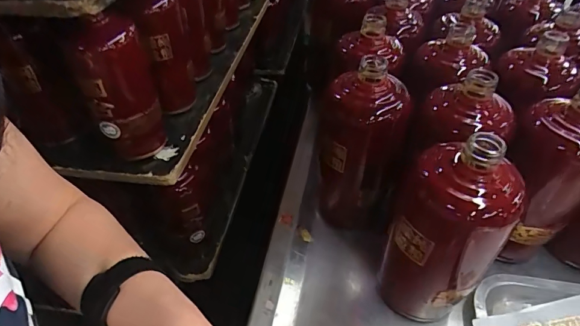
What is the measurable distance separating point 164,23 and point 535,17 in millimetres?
491

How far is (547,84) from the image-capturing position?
16.03 inches

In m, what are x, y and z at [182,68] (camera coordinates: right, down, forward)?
(-0.149, -0.130, 0.539)

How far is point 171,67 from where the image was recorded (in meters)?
0.53

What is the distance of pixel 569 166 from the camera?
1.114 feet

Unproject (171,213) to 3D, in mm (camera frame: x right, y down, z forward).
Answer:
(-167, 72, 545)

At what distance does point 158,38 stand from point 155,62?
0.107ft

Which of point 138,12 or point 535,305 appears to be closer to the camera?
point 535,305

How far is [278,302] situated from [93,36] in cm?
32.9

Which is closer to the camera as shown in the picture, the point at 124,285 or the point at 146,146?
the point at 124,285

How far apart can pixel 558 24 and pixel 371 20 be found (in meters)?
0.23

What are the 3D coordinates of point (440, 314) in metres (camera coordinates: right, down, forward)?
(0.137, 0.138, 0.358)

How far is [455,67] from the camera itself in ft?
1.35

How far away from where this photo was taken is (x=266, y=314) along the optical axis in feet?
1.21

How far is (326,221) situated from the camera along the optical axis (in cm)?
45.7

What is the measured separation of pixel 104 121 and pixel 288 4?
713 millimetres

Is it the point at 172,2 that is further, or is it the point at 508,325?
the point at 172,2

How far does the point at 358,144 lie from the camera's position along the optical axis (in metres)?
0.36

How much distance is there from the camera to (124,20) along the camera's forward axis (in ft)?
1.36

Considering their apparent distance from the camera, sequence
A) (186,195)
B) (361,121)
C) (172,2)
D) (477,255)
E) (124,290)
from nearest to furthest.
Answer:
1. (124,290)
2. (477,255)
3. (361,121)
4. (172,2)
5. (186,195)

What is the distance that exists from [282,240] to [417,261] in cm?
16.0

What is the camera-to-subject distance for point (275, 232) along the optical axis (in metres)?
0.44

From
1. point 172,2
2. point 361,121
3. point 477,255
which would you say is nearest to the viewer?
point 477,255
